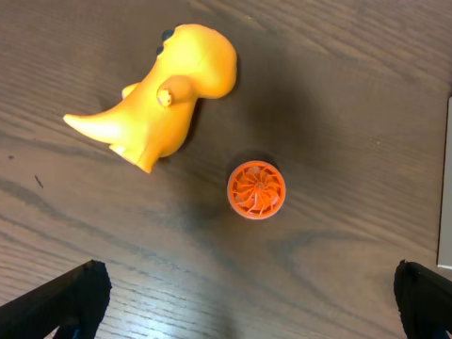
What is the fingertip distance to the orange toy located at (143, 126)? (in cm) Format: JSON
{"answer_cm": 17.0}
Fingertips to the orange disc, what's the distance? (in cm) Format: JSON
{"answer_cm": 17.2}
